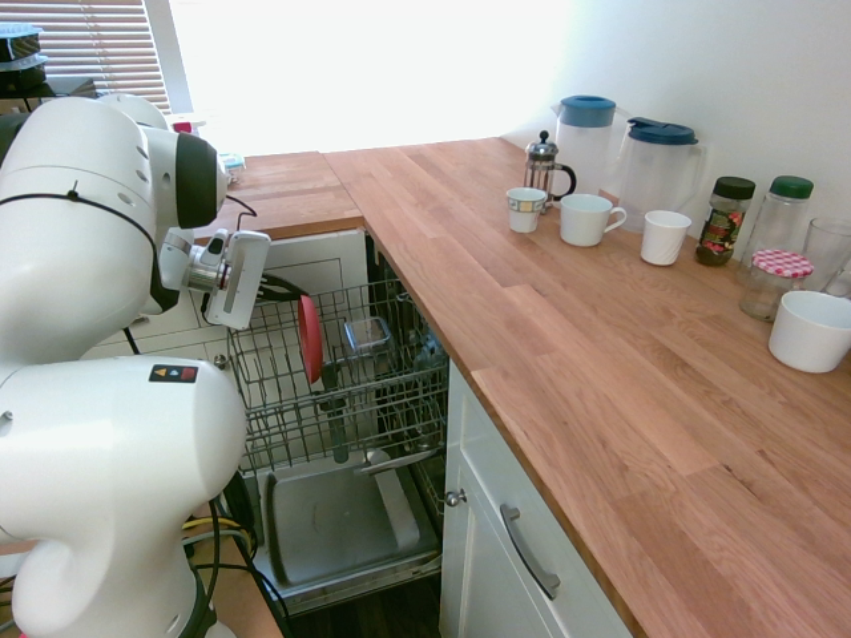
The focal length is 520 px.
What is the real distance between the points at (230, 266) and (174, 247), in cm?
13.9
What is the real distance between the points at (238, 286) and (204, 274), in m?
0.071
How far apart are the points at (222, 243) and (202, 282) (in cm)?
8.3
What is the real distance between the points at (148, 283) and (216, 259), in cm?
19.3
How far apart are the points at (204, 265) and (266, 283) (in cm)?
12.3
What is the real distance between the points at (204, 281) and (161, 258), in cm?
12.4
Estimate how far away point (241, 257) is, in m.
1.013
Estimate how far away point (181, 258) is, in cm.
89.4
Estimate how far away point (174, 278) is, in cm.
88.1
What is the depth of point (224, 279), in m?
1.002
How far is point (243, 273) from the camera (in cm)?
102.1
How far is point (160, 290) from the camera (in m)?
0.847
